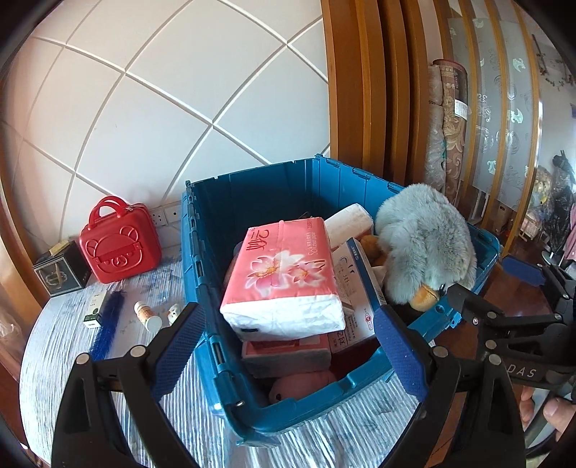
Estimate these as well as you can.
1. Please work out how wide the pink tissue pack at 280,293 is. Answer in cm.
Approximately 8.4 cm.
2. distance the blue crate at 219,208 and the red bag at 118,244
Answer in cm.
Somewhere around 38.5 cm.
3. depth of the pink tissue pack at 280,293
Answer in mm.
It's roughly 149 mm from the lens.
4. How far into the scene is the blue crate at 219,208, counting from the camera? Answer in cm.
About 59.2 cm from the camera.
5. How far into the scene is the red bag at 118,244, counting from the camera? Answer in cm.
About 58.3 cm from the camera.
